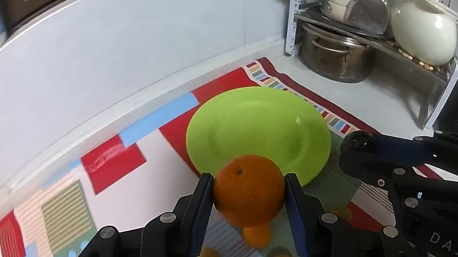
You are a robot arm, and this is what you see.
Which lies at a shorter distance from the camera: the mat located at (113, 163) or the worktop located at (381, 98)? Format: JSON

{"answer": "mat"}

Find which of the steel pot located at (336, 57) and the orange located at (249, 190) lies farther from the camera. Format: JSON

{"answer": "steel pot"}

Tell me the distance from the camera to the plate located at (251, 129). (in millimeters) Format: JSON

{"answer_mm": 342}

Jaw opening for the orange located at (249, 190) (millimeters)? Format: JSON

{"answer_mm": 36}

